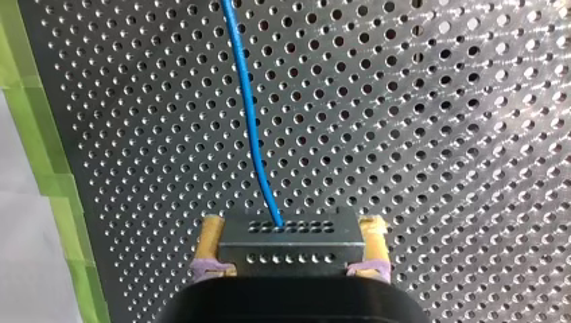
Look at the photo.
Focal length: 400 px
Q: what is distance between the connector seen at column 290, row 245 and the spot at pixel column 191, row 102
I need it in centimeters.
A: My estimate is 29.2 centimeters.
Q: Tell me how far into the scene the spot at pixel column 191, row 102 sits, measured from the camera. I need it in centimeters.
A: 37.6 centimeters or so.
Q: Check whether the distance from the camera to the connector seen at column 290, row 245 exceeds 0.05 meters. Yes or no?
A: Yes.
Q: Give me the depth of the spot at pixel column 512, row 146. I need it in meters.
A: The spot at pixel column 512, row 146 sits about 0.324 meters away.
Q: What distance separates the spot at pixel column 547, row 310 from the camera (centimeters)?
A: Maybe 36.4 centimeters.
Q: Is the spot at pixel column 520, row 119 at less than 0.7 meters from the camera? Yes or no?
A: Yes.
